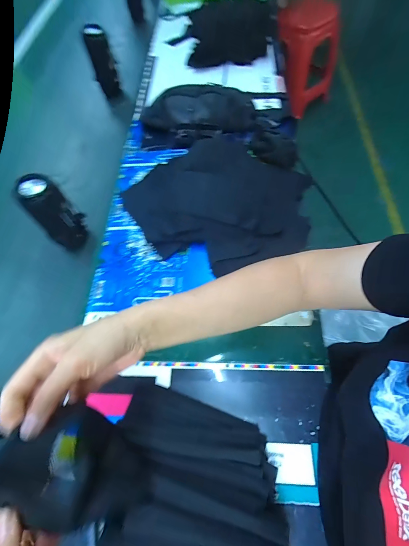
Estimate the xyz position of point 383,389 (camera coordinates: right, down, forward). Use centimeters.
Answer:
(14.5, 9.4, 21.0)

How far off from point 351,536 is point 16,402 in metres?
0.33

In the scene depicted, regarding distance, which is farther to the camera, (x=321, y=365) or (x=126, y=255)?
(x=126, y=255)

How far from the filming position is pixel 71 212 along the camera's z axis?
464 millimetres

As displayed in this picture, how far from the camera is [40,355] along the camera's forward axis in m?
0.24

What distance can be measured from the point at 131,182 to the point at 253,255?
31.3 cm

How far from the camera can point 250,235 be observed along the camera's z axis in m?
0.44

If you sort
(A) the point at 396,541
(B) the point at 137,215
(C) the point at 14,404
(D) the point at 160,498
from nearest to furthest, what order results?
(A) the point at 396,541 → (C) the point at 14,404 → (D) the point at 160,498 → (B) the point at 137,215

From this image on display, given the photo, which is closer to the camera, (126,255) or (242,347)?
(242,347)

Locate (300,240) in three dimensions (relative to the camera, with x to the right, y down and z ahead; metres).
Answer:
(0.172, -0.058, 0.461)

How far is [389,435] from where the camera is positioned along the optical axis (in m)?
0.21

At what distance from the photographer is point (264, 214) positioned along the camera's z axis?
0.45m

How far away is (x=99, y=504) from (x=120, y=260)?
1.116 ft

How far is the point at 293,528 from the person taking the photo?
29.4 cm

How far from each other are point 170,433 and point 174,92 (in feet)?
2.16

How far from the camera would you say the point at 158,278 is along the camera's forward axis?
455 millimetres

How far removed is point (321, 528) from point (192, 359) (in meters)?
0.24

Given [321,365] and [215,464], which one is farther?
[321,365]

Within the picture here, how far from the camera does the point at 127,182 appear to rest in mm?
550

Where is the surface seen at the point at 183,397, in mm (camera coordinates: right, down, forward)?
(-30, 174, 362)

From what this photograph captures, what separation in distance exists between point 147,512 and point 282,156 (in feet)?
1.89

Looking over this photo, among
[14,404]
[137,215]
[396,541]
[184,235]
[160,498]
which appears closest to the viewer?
[396,541]

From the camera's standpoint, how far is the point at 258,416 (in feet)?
1.14
